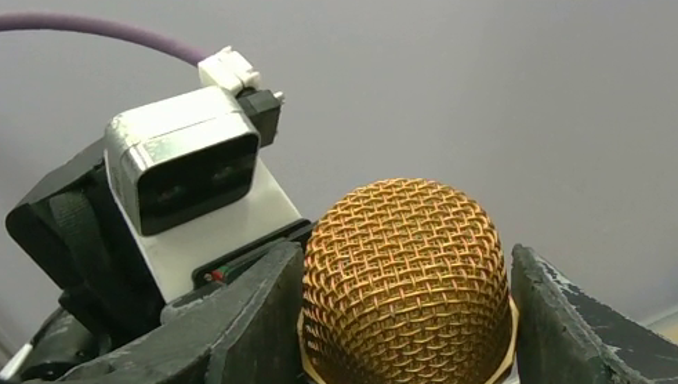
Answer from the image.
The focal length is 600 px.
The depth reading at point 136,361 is 8cm.
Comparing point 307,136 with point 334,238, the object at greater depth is point 307,136.
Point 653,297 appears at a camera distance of 76cm.
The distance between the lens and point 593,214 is 70cm.
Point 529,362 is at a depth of 11cm.
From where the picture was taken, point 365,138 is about 63cm away.
